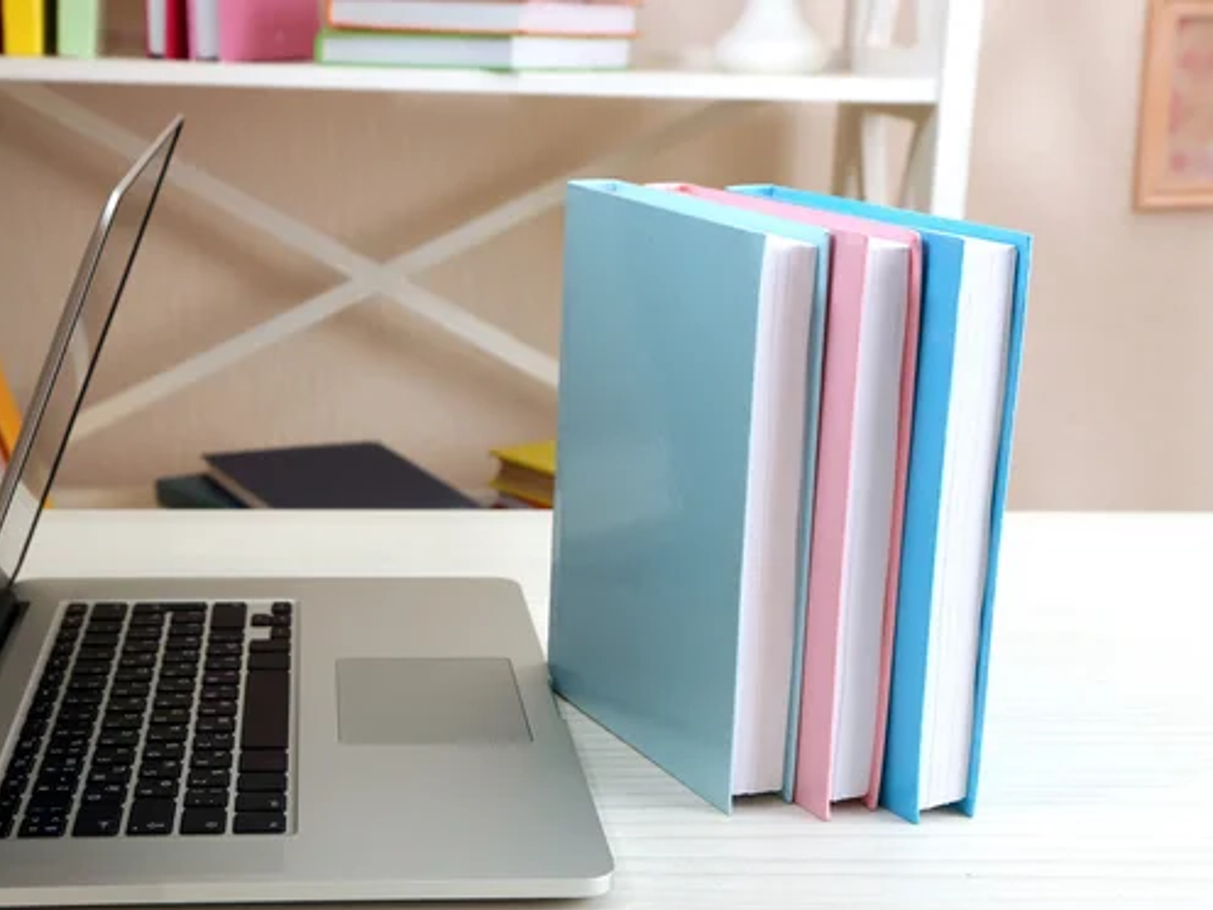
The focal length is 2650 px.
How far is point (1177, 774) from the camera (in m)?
0.983
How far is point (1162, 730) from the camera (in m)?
1.025
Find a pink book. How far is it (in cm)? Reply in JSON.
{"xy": [854, 500], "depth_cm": 91.8}
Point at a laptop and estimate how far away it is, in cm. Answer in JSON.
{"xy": [223, 715], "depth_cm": 98.7}
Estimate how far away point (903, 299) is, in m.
0.901
